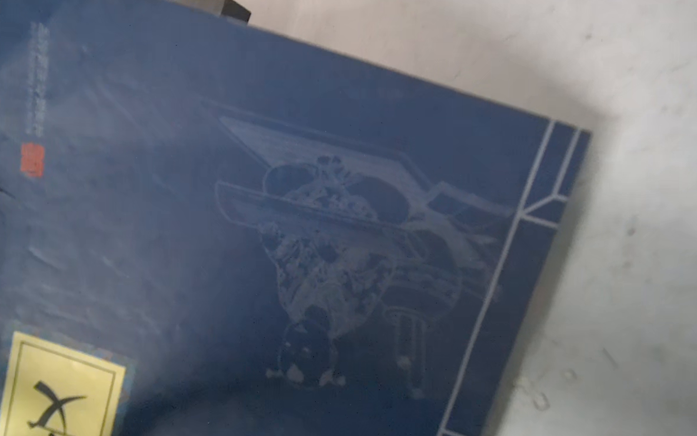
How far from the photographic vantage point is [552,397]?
9.3 cm

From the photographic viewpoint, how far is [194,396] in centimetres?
8.4

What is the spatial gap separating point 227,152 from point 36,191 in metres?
0.044

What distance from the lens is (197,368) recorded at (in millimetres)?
84

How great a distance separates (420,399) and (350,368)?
18 millimetres

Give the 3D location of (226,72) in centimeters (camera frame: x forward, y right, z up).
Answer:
(8.4, -2.6, 2.9)

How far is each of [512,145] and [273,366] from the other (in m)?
0.068

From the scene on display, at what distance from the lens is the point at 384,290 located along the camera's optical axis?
0.299 ft

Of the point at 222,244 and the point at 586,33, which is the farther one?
the point at 586,33

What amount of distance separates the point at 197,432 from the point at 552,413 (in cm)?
7.9

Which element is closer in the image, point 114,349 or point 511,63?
point 114,349

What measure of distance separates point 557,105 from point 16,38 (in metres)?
0.121

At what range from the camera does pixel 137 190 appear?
0.265 feet

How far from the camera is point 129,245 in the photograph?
80mm

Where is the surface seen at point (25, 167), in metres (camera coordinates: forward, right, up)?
(0.077, -0.072, 0.011)

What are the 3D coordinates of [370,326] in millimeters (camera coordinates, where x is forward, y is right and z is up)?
(91, 4, -23)

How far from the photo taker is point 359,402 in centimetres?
9.2

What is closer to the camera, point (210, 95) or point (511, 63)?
point (210, 95)

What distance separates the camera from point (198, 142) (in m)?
0.084

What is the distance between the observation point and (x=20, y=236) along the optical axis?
0.251 feet

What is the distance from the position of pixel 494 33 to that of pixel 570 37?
0.76 inches
